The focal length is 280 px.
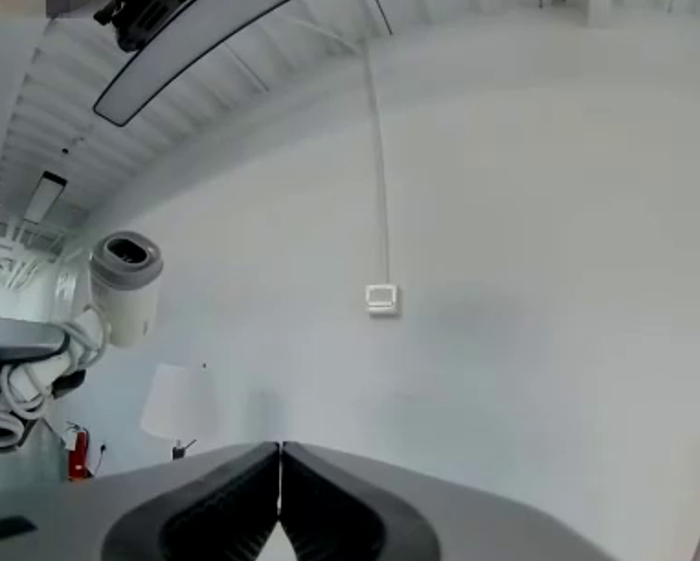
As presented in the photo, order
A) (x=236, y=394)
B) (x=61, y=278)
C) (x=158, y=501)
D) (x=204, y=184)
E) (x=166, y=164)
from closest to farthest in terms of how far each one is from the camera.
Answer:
(x=158, y=501) < (x=236, y=394) < (x=204, y=184) < (x=166, y=164) < (x=61, y=278)

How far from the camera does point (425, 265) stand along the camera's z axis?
0.827 meters

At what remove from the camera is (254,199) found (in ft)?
4.091

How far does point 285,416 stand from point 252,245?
2.363ft

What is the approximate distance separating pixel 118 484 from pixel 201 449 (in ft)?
4.051

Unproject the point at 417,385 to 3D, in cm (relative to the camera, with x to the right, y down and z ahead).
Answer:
(19.0, 27.6, 72.8)

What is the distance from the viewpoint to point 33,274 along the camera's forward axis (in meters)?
3.422

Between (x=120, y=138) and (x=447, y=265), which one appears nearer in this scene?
(x=447, y=265)

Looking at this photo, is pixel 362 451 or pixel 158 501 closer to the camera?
pixel 158 501

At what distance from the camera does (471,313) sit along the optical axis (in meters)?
0.735

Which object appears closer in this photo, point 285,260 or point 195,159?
point 285,260

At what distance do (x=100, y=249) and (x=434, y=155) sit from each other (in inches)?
38.34

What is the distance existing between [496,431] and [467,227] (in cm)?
54.6

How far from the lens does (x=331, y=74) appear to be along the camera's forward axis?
4.287 ft

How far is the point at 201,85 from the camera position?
1420 mm

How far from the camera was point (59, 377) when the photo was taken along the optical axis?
16.5 centimetres

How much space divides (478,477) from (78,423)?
10.082 ft

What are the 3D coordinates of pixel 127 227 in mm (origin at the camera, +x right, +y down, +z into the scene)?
(-1940, -532, 1980)

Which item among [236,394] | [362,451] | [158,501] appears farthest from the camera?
[236,394]

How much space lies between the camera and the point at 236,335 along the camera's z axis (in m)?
1.045

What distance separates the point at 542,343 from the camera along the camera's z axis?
2.106 ft

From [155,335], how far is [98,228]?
8.109 feet

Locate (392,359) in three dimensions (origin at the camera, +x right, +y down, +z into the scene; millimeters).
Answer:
(123, 220, 779)
